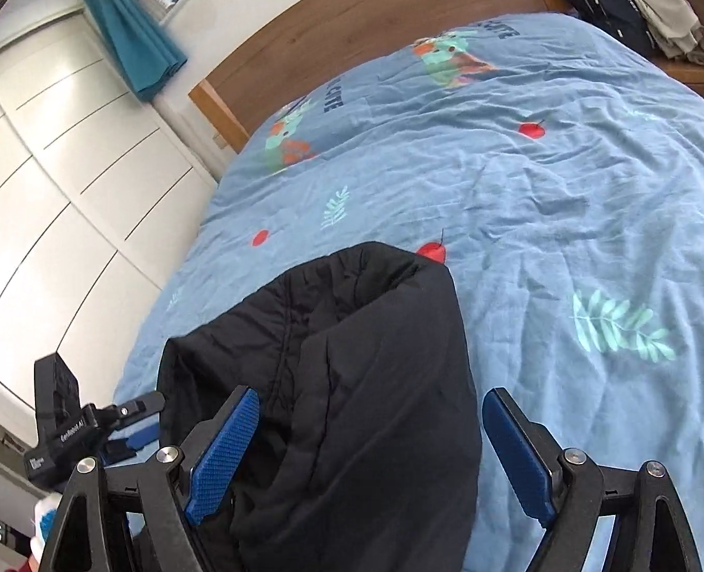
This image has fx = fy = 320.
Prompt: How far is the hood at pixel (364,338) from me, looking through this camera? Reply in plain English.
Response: Close to 6.2 inches.

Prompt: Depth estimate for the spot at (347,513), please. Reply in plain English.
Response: 5.0 inches, roughly.

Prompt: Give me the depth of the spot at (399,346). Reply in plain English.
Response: Looks like 6.0 inches.

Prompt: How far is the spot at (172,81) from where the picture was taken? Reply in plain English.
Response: That's 43.5 inches.

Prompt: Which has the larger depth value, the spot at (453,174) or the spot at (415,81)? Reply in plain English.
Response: The spot at (415,81) is further.

